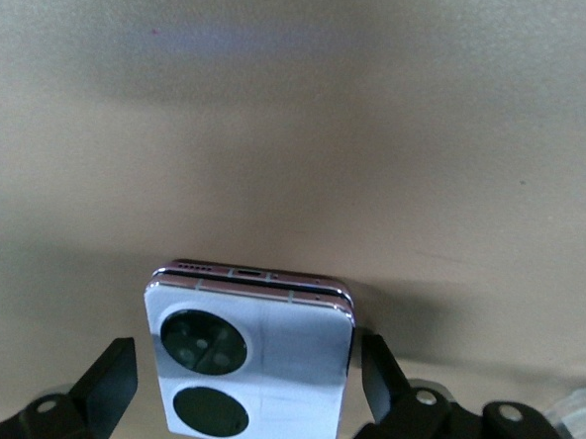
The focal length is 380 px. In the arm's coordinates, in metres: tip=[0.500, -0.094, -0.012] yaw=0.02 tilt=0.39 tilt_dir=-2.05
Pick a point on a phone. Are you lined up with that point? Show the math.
Phone: at (253, 361)
Going straight down, the gripper lands at: (249, 342)
Offset right in the picture ≈ 0.007 m
Offset up in the picture ≈ 0.012 m, after correcting for the viewing angle (in raw pixels, the point is below the landing spot)
Picture right, in the arm's axes = (cos(yaw), sin(yaw)) = (cos(0.02), sin(0.02)) = (1.000, 0.020)
Picture up, in the arm's axes = (-sin(yaw), cos(yaw)) = (-0.020, 1.000)
Move = offset right × picture right + offset up × picture up = 0.007 × (1.000, 0.020) + 0.012 × (-0.020, 1.000) = (0.007, 0.012) m
New position = tip + move = (0.500, -0.094) + (0.007, 0.012) = (0.507, -0.082) m
Distance to move = √(0.007² + 0.012²) = 0.014 m
Lined up (within 0.02 m)? 0.014 < 0.02, so yes
